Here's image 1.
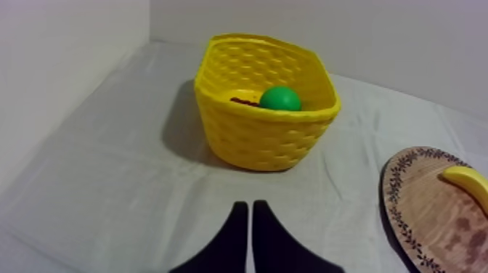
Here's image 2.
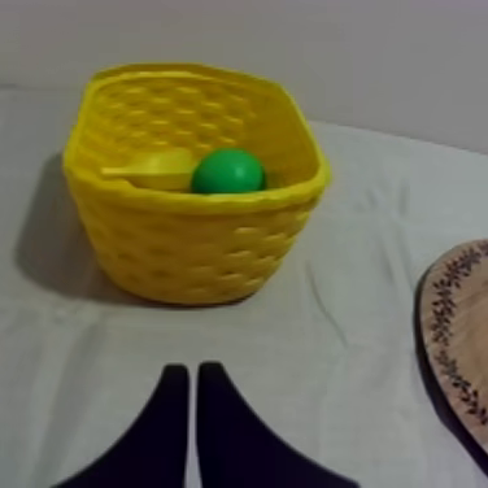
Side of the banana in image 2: left.
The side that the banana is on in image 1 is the right.
